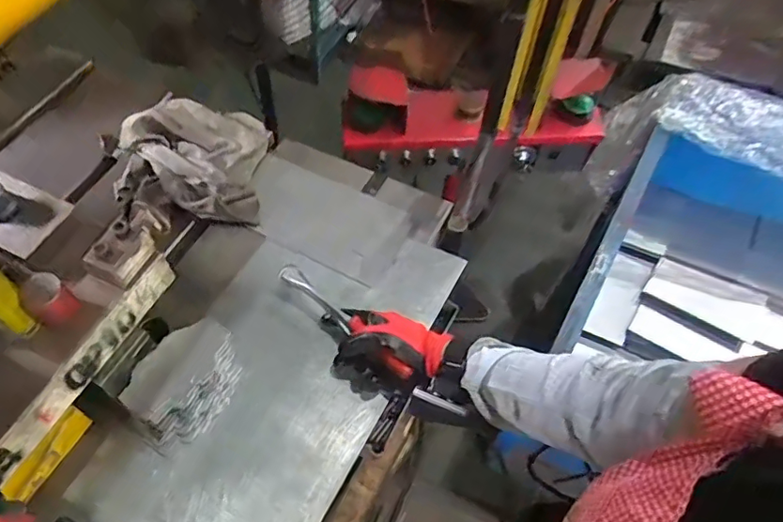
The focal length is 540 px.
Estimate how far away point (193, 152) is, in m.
0.735
